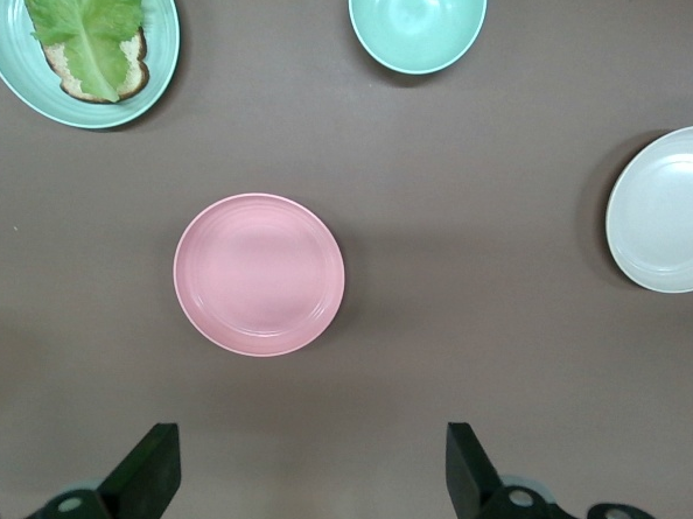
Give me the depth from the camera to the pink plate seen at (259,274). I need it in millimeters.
approximately 548 millimeters

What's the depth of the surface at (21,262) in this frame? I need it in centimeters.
approximately 53.7 centimeters

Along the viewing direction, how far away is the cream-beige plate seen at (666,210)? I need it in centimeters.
approximately 53.8 centimeters

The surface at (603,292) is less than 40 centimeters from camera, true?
nope

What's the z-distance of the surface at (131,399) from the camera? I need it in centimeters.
approximately 58.6 centimeters

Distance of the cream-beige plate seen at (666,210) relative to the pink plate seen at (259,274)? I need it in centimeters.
approximately 49.4 centimeters

